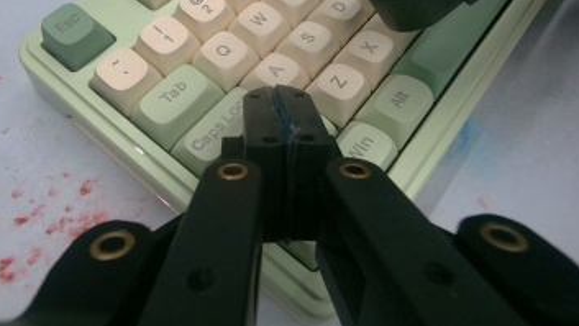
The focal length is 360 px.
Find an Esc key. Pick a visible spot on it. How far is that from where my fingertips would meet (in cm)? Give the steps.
Where the fingertips would meet: pixel (270, 126), depth ≈ 10.8 cm
Esc key: pixel (69, 25), depth ≈ 11.9 cm
Forward = object depth - fingertip depth = 11.9 - 10.8 = 1.1 cm
Right of the fingertips ≈ -6.7 cm
Down from the fingertips ≈ -3.4 cm
Distance = sqrt(forward^2 + right^2 + down^2) = sqrt(1.1^2 + (-6.7)^2 + (-3.4)^2) = 7.6 cm
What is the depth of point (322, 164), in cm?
8.1
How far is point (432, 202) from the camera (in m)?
0.12
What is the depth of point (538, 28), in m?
0.16
